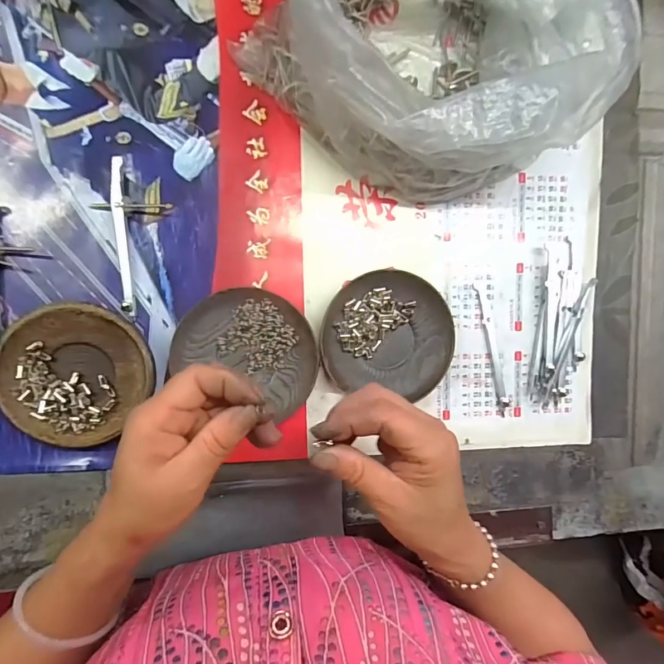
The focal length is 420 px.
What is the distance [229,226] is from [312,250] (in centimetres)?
7.1

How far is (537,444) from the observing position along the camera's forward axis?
0.39 m

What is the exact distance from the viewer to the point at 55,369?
0.33 m

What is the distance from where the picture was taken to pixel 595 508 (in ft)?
1.28

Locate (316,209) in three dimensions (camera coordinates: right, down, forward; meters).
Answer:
(-0.012, -0.101, 0.373)

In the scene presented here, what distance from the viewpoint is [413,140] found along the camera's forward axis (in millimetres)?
308

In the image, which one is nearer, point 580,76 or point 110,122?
point 580,76

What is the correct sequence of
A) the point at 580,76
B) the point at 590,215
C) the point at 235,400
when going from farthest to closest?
the point at 590,215 → the point at 580,76 → the point at 235,400

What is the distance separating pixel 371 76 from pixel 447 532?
298mm

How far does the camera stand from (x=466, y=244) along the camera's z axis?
15.18 inches

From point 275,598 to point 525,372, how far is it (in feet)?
0.96

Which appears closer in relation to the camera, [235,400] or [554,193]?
[235,400]

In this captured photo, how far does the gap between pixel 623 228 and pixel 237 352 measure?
38.1 centimetres

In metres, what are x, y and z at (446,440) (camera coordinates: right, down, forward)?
(0.066, 0.063, 0.230)

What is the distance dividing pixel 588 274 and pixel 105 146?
433mm

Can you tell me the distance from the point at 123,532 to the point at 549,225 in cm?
42.2

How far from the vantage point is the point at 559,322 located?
0.39 m

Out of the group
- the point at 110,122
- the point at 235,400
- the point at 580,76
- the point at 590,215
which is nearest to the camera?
the point at 235,400

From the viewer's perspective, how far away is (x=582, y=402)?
15.39 inches

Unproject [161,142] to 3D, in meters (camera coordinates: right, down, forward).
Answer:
(-0.136, -0.149, 0.359)

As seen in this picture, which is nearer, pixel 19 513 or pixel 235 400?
pixel 235 400

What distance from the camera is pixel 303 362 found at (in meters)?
0.35

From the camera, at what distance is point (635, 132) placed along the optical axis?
1.339 feet
